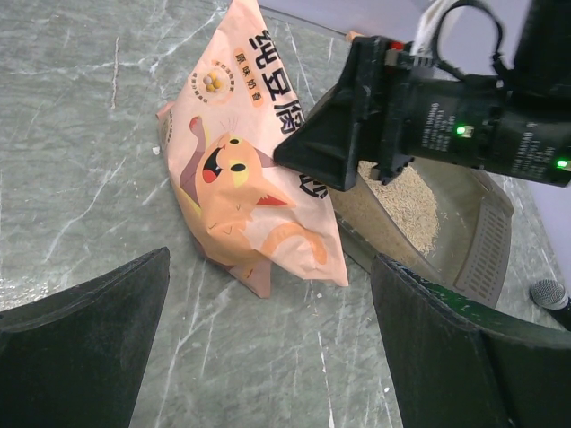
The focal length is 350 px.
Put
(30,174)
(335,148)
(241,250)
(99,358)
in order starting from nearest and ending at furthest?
(99,358) < (335,148) < (241,250) < (30,174)

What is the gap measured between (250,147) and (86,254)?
0.187 meters

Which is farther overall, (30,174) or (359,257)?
(359,257)

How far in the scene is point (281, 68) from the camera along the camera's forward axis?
0.302 m

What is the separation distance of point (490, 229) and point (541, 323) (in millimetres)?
256

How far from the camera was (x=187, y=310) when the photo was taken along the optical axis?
0.355 meters

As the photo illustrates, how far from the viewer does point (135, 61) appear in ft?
1.400

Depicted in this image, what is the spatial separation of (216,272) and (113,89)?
24.2 cm

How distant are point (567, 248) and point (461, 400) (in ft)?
2.808

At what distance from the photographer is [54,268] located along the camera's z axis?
0.314 metres

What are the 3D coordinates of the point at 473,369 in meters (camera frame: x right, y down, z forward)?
(0.037, 0.030, 0.068)

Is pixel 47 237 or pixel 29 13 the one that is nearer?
pixel 47 237

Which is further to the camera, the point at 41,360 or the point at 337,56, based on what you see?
the point at 337,56

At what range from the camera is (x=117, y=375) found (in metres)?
0.102

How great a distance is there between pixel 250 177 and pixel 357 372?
275 mm

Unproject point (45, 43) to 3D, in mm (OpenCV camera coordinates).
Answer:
(-265, -188, 383)

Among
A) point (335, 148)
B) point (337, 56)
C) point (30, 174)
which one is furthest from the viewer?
point (337, 56)

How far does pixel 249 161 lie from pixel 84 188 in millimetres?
177

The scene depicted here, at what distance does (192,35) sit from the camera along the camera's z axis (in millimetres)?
482

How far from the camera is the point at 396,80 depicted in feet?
0.754

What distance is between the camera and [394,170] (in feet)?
0.831

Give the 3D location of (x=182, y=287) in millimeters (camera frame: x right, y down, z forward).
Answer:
(-106, 76, 360)

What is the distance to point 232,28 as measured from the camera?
0.995 ft
